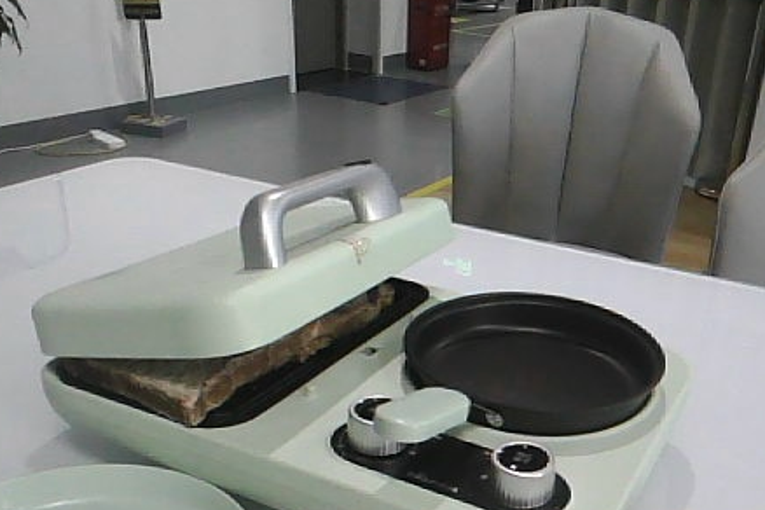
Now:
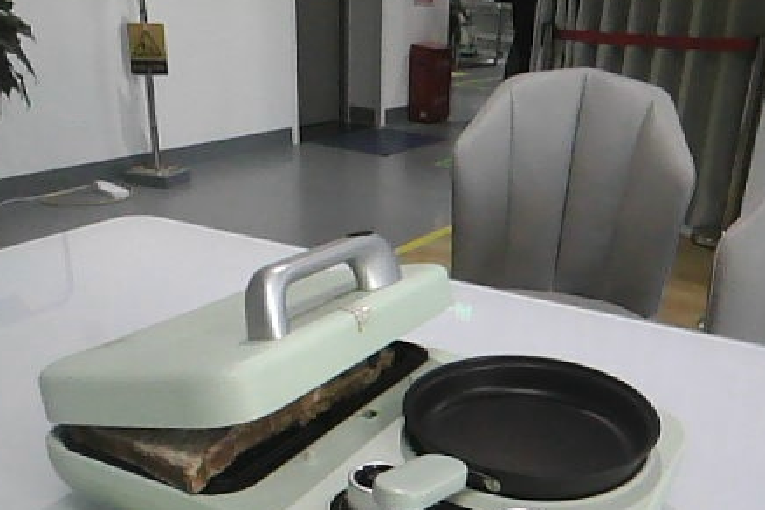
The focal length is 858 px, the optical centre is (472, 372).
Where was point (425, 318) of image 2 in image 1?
[426, 252]
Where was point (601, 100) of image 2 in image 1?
[605, 40]
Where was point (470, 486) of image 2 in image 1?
[472, 421]
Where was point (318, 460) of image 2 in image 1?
[318, 395]
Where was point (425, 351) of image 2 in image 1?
[426, 290]
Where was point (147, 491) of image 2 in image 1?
[145, 425]
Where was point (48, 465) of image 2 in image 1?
[43, 400]
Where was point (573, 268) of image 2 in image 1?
[575, 215]
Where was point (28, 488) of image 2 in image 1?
[25, 424]
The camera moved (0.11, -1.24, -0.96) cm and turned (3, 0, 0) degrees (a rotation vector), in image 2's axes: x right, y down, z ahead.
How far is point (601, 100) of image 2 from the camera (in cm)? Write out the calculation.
Match in image 1: (605, 40)
Lens distortion: small
Corrected for the turn = (605, 40) rotated by (-3, 0, 0) degrees = (603, 91)
Shift in y = 91 - 100 = -9 px, too small to triangulate
Depth by eye ≈ 176.9 cm
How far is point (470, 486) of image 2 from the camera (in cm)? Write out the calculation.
Match in image 1: (472, 421)
Lens distortion: small
Corrected for the turn = (472, 421) rotated by (-3, 0, 0) degrees = (472, 466)
Shift in y = 466 - 486 = -20 px
Pixels from centre = 466 - 372 = 94 px
Depth = (focal length · move down - pixels from centre · move ahead) / shift = (858 · (-1.24) - 94 · (-0.96)) / (-20) = (-1063.92 - (-90.24)) / (-20) = -973.68 / (-20) = 48.7 cm
